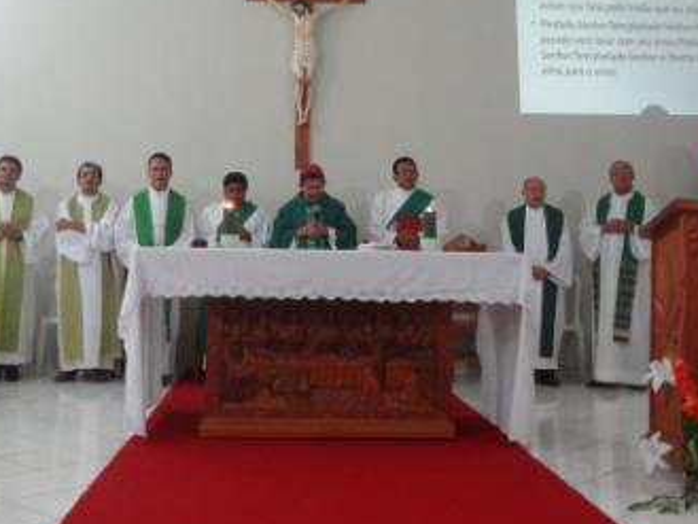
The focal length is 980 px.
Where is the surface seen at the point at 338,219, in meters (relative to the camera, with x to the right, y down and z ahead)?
(-0.08, -0.31, 7.17)

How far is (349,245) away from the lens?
6964 mm

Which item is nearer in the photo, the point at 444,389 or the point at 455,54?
the point at 444,389

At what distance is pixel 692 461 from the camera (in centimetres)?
400

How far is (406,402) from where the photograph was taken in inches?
204

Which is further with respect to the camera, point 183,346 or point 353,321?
point 183,346

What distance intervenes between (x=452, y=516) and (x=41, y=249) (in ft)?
16.5

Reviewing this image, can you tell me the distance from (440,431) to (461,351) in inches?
95.8

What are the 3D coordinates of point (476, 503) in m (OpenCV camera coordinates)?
(0.49, 0.93, 3.86)

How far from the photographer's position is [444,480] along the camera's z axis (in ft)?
13.9

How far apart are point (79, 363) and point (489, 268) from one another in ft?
11.8

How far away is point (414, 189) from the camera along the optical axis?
768cm

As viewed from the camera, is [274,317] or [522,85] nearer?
[274,317]

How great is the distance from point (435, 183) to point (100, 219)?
278 centimetres

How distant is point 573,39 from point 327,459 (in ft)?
16.4

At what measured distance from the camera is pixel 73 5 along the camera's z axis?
25.7 ft

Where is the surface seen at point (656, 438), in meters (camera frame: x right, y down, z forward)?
(1.27, 0.73, 4.16)

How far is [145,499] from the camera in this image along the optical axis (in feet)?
12.3

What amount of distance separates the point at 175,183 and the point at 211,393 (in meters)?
3.25

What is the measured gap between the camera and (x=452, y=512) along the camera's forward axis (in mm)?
3725

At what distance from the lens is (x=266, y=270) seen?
478cm
